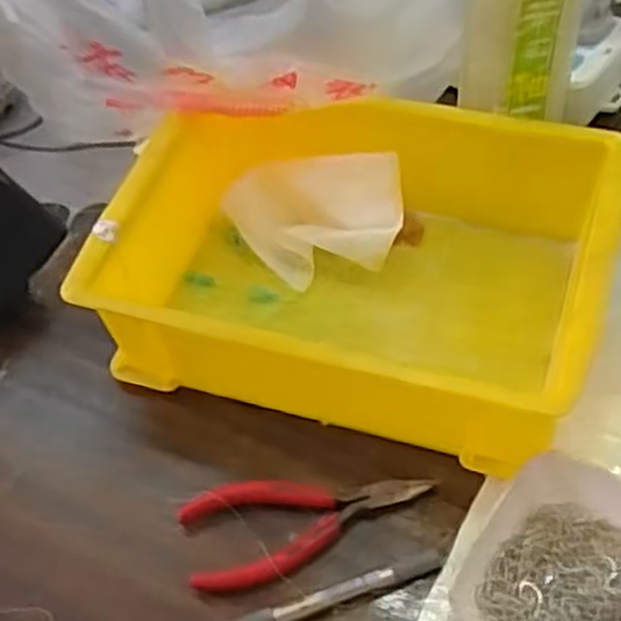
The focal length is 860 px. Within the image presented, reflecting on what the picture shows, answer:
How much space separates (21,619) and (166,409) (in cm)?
12.4

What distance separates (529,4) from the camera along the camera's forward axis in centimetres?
41.4

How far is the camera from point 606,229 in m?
0.407

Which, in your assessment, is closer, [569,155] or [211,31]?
[211,31]

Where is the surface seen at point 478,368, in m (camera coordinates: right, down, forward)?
(0.089, 0.031, 0.449)

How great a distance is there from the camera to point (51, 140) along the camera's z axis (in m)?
0.599

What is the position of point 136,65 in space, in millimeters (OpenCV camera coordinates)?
(-85, -119, 440)

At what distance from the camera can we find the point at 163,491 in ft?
1.380

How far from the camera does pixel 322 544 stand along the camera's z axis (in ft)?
1.258

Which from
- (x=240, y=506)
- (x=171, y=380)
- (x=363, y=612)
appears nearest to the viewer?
(x=363, y=612)

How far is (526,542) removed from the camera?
36.8 cm

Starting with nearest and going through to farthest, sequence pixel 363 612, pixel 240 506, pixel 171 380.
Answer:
pixel 363 612 → pixel 240 506 → pixel 171 380

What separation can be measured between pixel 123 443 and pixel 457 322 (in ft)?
0.622

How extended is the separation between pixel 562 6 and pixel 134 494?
12.35 inches

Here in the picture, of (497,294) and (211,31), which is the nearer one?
(211,31)

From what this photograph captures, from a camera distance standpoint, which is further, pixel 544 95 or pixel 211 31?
pixel 544 95

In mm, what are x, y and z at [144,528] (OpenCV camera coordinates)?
(-80, 106, 410)

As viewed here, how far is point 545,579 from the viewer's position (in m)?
0.357

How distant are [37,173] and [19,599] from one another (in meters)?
0.283

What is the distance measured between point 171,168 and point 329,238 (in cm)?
9.2

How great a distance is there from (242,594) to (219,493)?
0.049 m

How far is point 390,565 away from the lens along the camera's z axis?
0.371 m

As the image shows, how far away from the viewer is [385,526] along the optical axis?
38.5 centimetres
